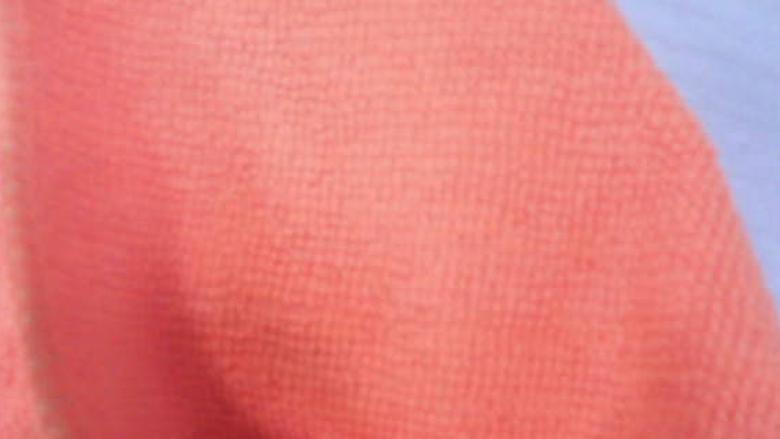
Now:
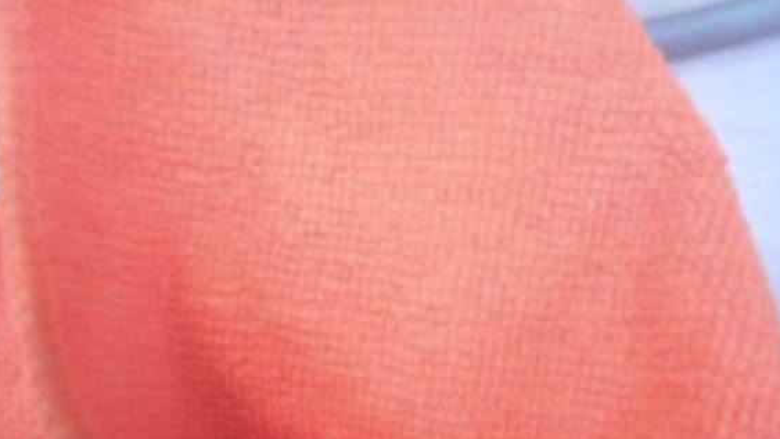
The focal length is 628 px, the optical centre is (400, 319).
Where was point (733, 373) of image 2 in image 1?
moved
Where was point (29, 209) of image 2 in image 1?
moved
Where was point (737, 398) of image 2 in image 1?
moved
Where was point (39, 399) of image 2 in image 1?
moved
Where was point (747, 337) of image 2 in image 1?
moved
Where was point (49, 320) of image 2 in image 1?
moved
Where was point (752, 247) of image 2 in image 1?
moved
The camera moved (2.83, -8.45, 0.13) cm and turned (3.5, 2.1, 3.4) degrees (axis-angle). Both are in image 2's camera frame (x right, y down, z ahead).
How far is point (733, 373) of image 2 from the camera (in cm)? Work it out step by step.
Match in image 1: it moved, so can't triangulate
Depth by eye ≈ 7.7 cm
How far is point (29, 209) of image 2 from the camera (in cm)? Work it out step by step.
Match in image 1: it moved, so can't triangulate
Depth by eye ≈ 8.4 cm
